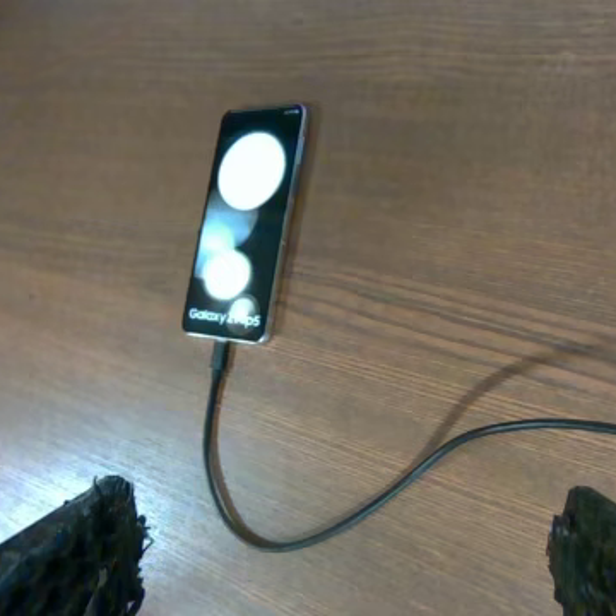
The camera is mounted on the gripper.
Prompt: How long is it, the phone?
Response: 6.4 inches.

